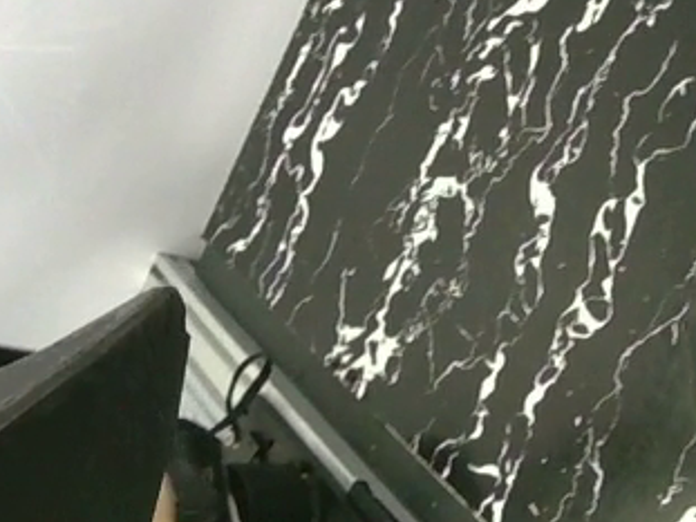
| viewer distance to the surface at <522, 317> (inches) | 19.8 |
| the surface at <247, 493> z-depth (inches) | 21.5 |
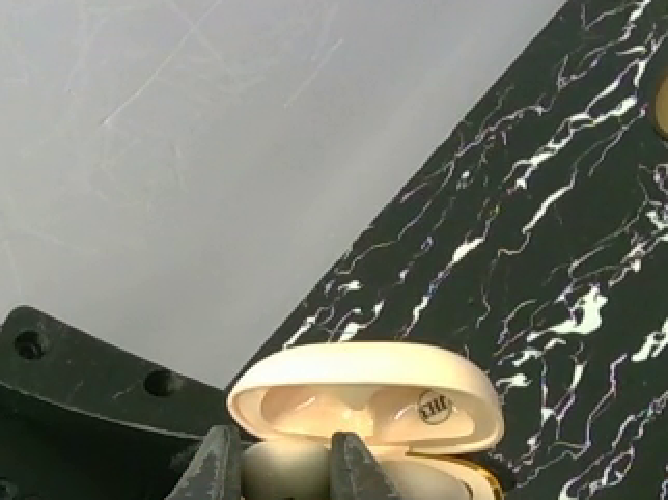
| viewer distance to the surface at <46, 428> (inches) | 7.3 |
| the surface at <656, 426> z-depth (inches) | 18.0 |
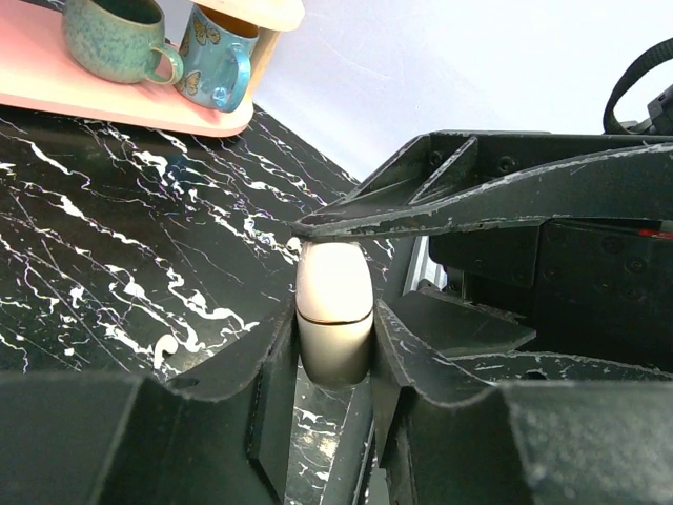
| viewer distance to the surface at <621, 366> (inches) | 5.3 |
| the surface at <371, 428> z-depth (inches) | 17.9 |
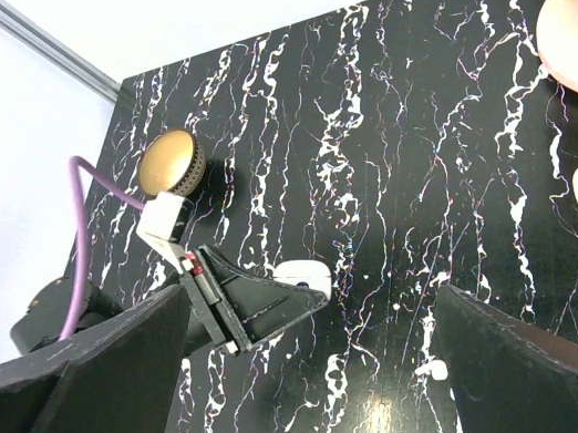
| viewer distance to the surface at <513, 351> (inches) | 3.4 |
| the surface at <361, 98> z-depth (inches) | 22.5 |
